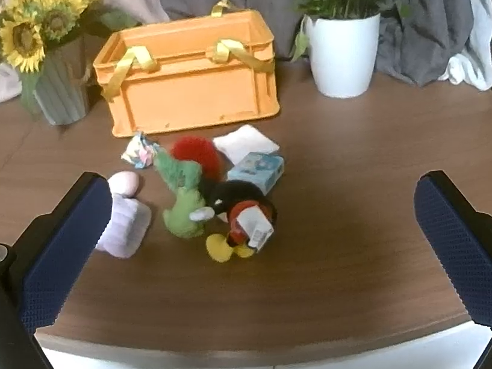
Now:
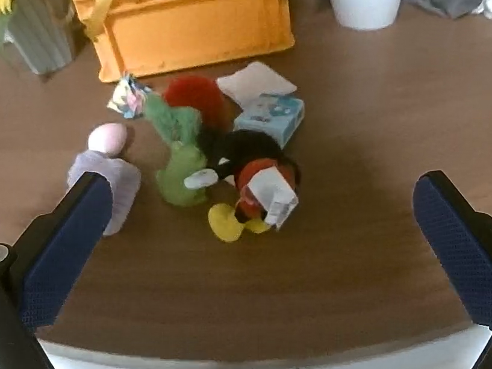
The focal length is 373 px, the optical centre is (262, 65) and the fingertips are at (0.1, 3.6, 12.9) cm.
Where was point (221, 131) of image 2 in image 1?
[217, 181]
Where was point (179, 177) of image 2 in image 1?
[183, 214]
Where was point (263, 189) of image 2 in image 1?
[248, 222]
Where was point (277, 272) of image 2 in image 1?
[258, 287]
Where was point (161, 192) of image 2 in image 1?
[168, 226]
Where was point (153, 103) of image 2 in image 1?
[161, 156]
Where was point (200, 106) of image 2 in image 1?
[201, 161]
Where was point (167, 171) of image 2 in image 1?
[172, 210]
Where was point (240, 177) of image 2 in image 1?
[231, 214]
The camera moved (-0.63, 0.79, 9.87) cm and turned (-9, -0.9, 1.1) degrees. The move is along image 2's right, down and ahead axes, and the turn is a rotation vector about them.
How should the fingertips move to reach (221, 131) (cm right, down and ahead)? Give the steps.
In image 1: (217, 181)
Lens distortion: too large to triangulate
Estimated depth ≈ 37.2 cm
Right of the camera ≈ -4.2 cm
Down from the camera ≈ 6.7 cm
From the fingertips = (right, down, depth) - fingertips = (-4.2, 6.7, 37.2) - (0.1, 3.6, 12.9) = (-4.3, 3.1, 24.3) cm
Would the fingertips close on that exact spot? no
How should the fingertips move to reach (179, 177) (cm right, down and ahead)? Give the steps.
In image 1: (183, 214)
Lens distortion: too large to triangulate
Estimated depth ≈ 32.0 cm
Right of the camera ≈ -7.6 cm
Down from the camera ≈ 10.2 cm
From the fingertips = (right, down, depth) - fingertips = (-7.6, 10.2, 32.0) - (0.1, 3.6, 12.9) = (-7.7, 6.6, 19.1) cm
Would the fingertips close on that exact spot? no
